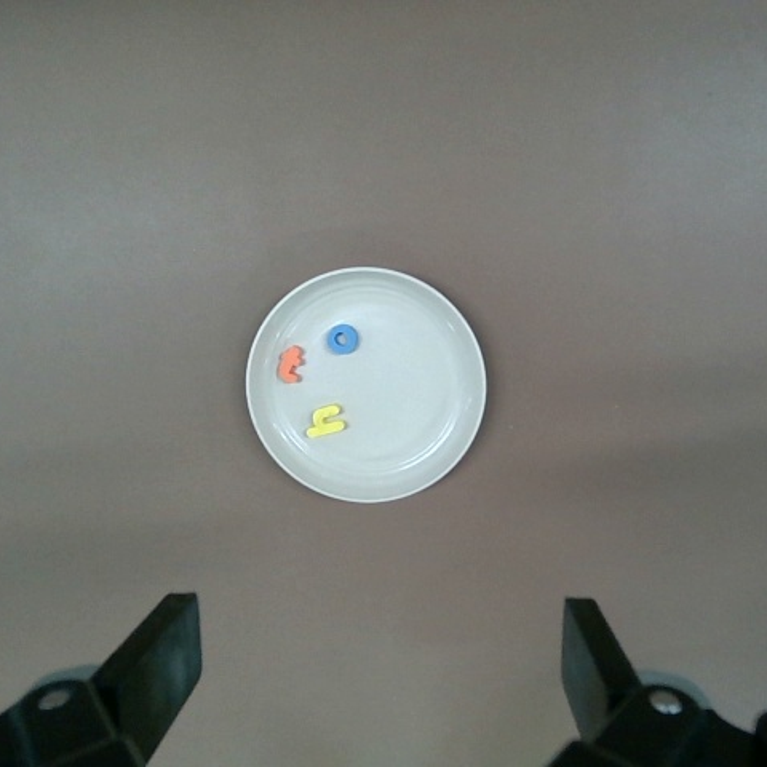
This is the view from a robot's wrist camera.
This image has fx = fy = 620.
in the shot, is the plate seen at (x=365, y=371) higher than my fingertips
Yes.

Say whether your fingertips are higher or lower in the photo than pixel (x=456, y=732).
Higher.

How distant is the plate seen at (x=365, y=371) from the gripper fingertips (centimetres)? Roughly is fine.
38 cm.

